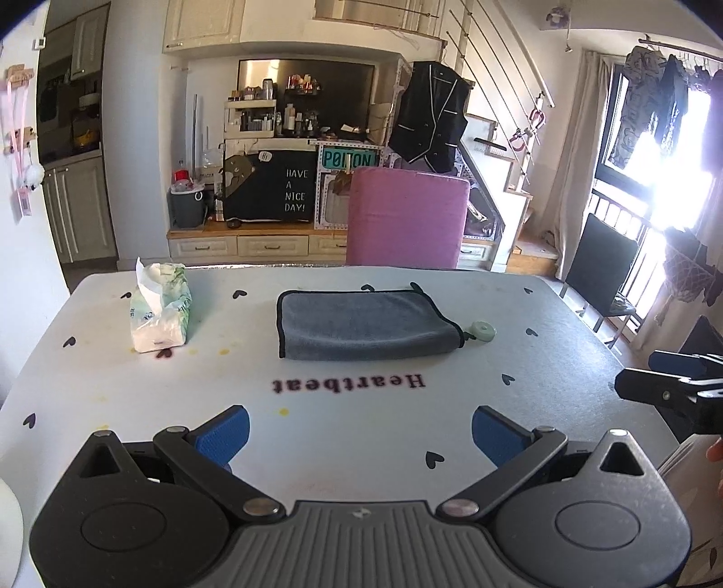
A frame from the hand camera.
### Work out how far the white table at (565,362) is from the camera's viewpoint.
58.1 cm

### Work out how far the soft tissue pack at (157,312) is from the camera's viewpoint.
45.0 cm

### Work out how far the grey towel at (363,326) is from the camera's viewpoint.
57.5 cm

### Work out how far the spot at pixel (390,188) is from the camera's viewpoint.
186.1 cm

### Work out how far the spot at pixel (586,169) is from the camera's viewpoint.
223.3 cm

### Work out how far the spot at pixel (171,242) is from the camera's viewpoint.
201.2 cm

